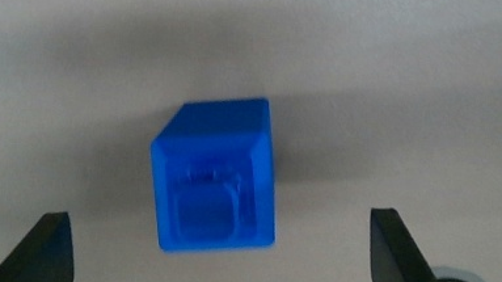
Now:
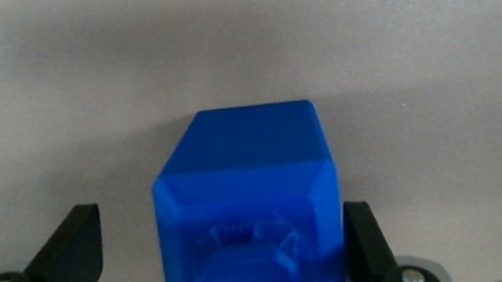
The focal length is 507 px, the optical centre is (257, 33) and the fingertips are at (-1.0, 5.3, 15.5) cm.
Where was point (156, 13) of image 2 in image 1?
[157, 28]
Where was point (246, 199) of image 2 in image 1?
[209, 153]
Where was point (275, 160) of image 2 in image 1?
[232, 132]
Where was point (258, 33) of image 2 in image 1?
[232, 46]
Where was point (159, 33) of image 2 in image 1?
[158, 43]
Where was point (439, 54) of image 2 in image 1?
[362, 69]
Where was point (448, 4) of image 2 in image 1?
[369, 33]
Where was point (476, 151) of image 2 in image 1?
[386, 140]
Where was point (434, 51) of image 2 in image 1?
[358, 67]
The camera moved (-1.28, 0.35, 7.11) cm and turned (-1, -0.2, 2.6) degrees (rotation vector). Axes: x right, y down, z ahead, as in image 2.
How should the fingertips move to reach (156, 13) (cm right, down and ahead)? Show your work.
In image 1: (157, 28)
Lens distortion: small, but the shift is too small to rely on once the turn is undone
Depth by eye ≈ 19.0 cm
Right of the camera = (x − centre x) × depth ÷ focal length = (156 − 257) × 19.0 ÷ 507 = -3.8 cm
Down from the camera = (y − centre y) × depth ÷ focal length = (13 − 33) × 19.0 ÷ 507 = -0.7 cm
Offset = (right, down, depth) − fingertips = (-3.8, -0.7, 19.0) − (-1.0, 5.3, 15.5) = (-2.8, -6.0, 3.5) cm
Between the fingers? no
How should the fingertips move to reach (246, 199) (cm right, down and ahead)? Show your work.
In image 1: (209, 153)
Lens distortion: small
Corrected for the turn = (209, 153) rotated by (1, 0.2, -2.6) degrees = (216, 146)
Parallax in y = 146 − 199 = -53 px
Pixels from centre = 146 − 33 = 113 px
Depth = (focal length × move down − pixels from centre × move ahead) ÷ parallax = (507 × 0.35 − 113 × 7.11) ÷ (-53) = (177.45 − 803.43) ÷ (-53) = -625.98 ÷ (-53) = 11.8 cm
Right of the camera = (x − centre x) × depth ÷ focal length = (246 − 257) × 11.8 ÷ 507 = -0.3 cm
Down from the camera = (y − centre y) × depth ÷ focal length = (199 − 33) × 11.8 ÷ 507 = 3.9 cm
Offset = (right, down, depth) − fingertips = (-0.3, 3.9, 11.8) − (-1.0, 5.3, 15.5) = (0.7, -1.4, -3.7) cm
Between the fingers? no
